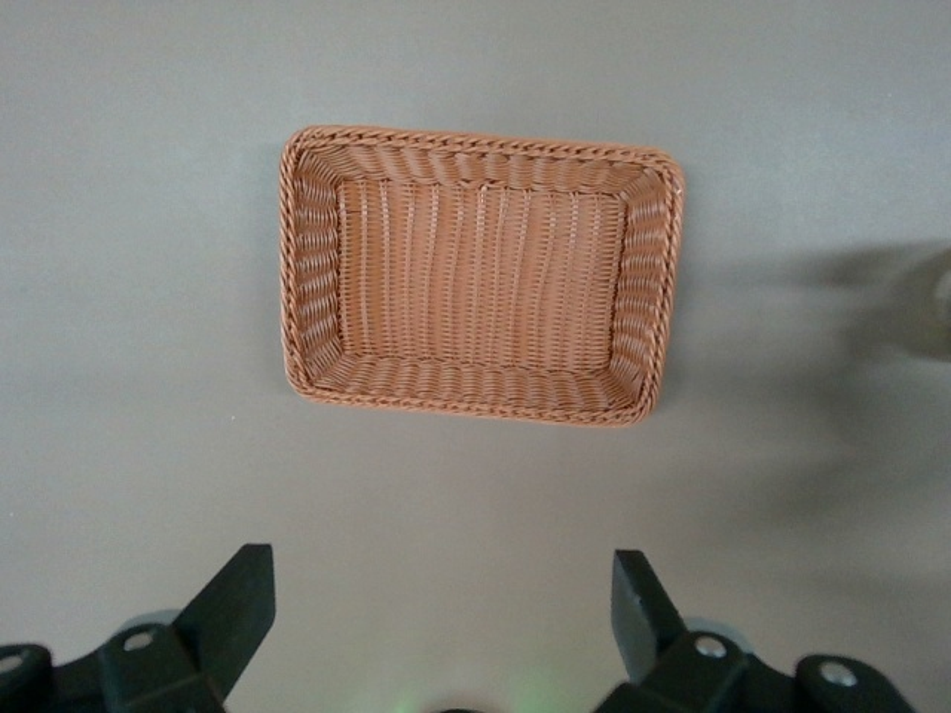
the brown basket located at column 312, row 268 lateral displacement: left by 15 centimeters
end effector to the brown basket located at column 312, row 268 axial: 38 centimeters
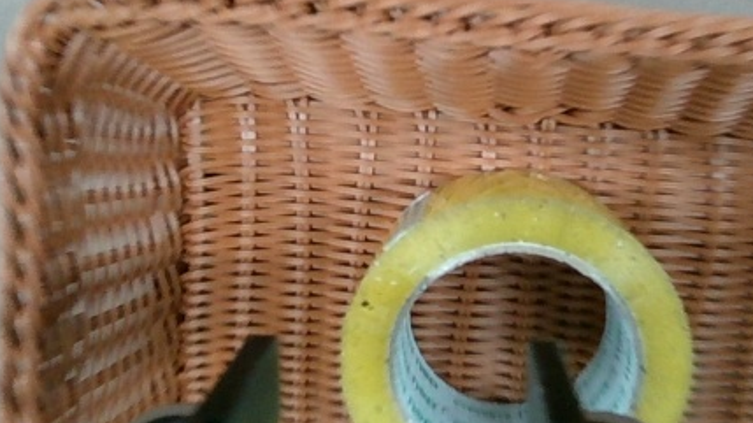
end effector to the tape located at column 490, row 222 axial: 5 centimeters
